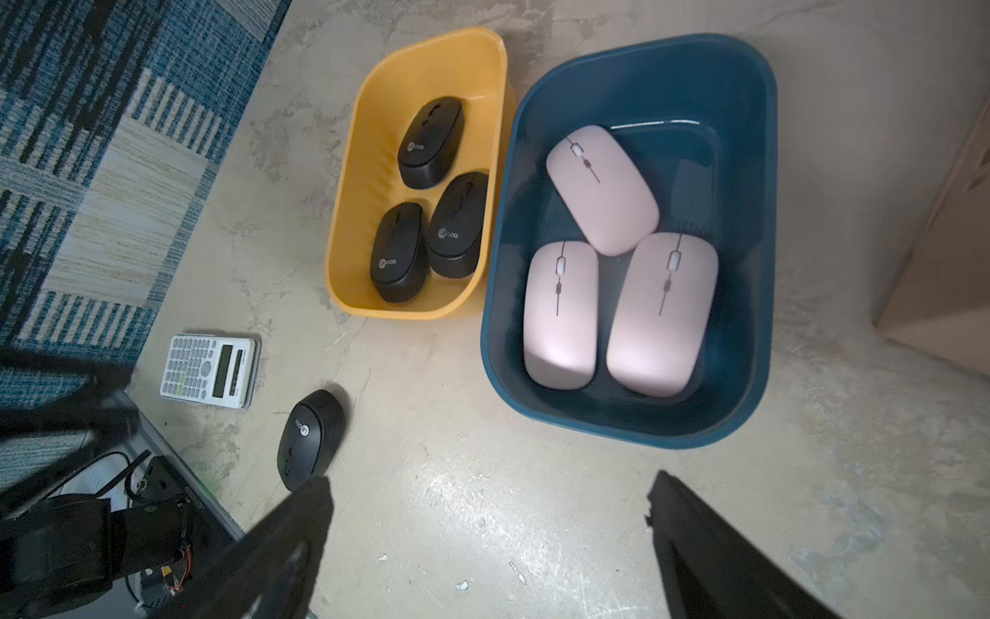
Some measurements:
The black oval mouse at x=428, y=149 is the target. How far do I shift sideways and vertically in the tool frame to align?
6.3cm left, 6.5cm up

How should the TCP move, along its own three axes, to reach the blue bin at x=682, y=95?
14.4cm right, 10.4cm up, 24.0cm forward

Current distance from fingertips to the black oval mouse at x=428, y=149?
32.2cm

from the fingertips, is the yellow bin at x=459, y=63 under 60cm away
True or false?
true

